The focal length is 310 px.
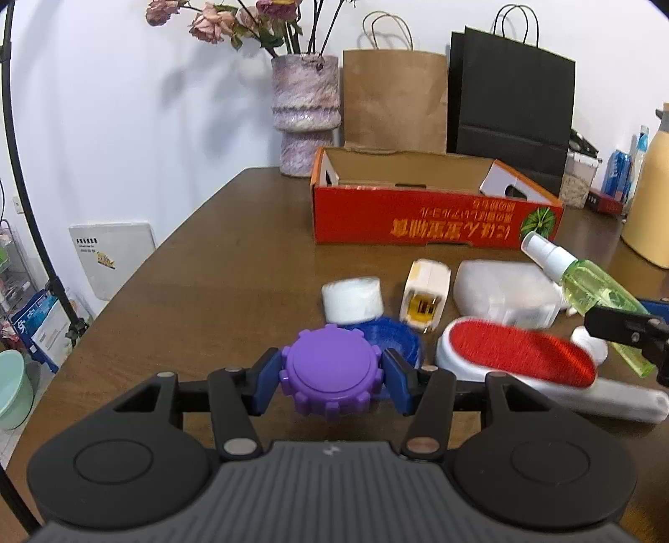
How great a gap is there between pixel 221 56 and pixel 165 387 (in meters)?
0.720

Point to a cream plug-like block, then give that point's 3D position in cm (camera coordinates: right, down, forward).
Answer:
(426, 298), at (6.9, 1.5, 22.5)

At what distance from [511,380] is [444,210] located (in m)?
0.271

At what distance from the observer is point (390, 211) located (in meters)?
0.329

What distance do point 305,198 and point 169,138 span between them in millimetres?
466

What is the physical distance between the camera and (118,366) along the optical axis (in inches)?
7.90

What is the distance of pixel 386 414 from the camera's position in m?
0.180

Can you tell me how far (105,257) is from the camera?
866mm

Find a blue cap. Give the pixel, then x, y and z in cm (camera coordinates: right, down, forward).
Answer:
[395,340], at (4.2, 4.2, 20.6)

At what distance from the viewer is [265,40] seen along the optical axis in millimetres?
418

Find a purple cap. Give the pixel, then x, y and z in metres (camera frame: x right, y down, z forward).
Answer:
[330,371], at (-0.001, 0.042, 0.138)

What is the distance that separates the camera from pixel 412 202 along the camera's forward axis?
12.66 inches

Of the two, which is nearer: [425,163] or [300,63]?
[300,63]

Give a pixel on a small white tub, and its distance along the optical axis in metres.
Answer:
[353,298], 0.221 metres

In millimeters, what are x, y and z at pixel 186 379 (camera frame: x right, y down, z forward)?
(-105, 72, 198)

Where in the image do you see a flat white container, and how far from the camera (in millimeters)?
(506, 292), 220 millimeters

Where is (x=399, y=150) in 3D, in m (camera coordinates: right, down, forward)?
(0.115, -0.221, 0.500)

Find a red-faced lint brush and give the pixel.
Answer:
[517,354]

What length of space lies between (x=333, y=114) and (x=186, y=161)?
40.6 cm

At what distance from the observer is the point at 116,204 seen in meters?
0.762

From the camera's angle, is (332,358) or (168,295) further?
(168,295)

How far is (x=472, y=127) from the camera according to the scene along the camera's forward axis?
1.576 feet

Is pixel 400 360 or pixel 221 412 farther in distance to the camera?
pixel 400 360
